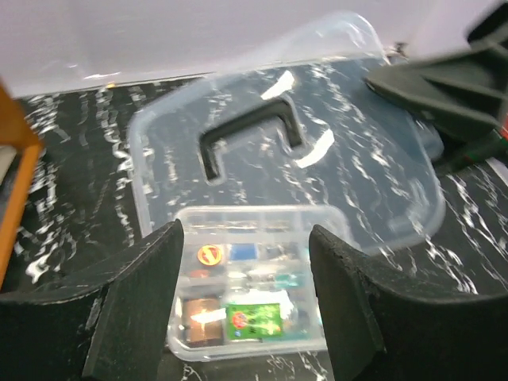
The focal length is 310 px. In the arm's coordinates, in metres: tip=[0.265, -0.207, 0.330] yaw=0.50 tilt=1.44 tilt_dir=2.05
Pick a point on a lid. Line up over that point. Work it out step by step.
Lid: pixel (290, 131)
Where the gripper would land: (217, 312)
Gap right in the picture ≈ 0.031 m
Gap up in the picture ≈ 0.084 m
Picture right, in the arm's axes = (cos(yaw), sin(yaw)) = (cos(0.50), sin(0.50)) = (0.878, 0.479)
Picture up, in the arm's axes = (-sin(yaw), cos(yaw)) = (-0.479, 0.878)
Move = gap right × picture right + gap up × picture up = 0.031 × (0.878, 0.479) + 0.084 × (-0.479, 0.878) = (-0.013, 0.089) m
Target = tip + move = (0.265, -0.207) + (-0.013, 0.089) = (0.252, -0.118) m
Distance to move = √((-0.013)² + 0.089²) = 0.090 m
Lined up to begin with (within 0.02 m)? 0.090 ≥ 0.02, so no
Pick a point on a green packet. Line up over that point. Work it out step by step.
Green packet: pixel (248, 321)
Where the gripper would land: (217, 312)
Gap right in the picture ≈ 0.030 m
Gap up in the picture ≈ -0.006 m
Picture right, in the arm's axes = (cos(yaw), sin(yaw)) = (cos(0.50), sin(0.50)) = (0.878, 0.479)
Picture up, in the arm's axes = (-sin(yaw), cos(yaw)) = (-0.479, 0.878)
Move = gap right × picture right + gap up × picture up = 0.030 × (0.878, 0.479) + (-0.006) × (-0.479, 0.878) = (0.029, 0.009) m
Target = tip + move = (0.265, -0.207) + (0.029, 0.009) = (0.294, -0.198) m
Distance to move = √(0.029² + 0.009²) = 0.030 m
Lined up to begin with (within 0.02 m)? 0.030 ≥ 0.02, so no
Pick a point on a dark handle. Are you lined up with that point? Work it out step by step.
Dark handle: pixel (279, 109)
Where the gripper would land: (217, 312)
Gap right in the picture ≈ 0.024 m
Gap up in the picture ≈ 0.098 m
Picture right, in the arm's axes = (cos(yaw), sin(yaw)) = (cos(0.50), sin(0.50)) = (0.878, 0.479)
Picture up, in the arm's axes = (-sin(yaw), cos(yaw)) = (-0.479, 0.878)
Move = gap right × picture right + gap up × picture up = 0.024 × (0.878, 0.479) + 0.098 × (-0.479, 0.878) = (-0.026, 0.098) m
Target = tip + move = (0.265, -0.207) + (-0.026, 0.098) = (0.239, -0.109) m
Distance to move = √((-0.026)² + 0.098²) = 0.101 m
Lined up (within 0.02 m)? 0.101 ≥ 0.02, so no
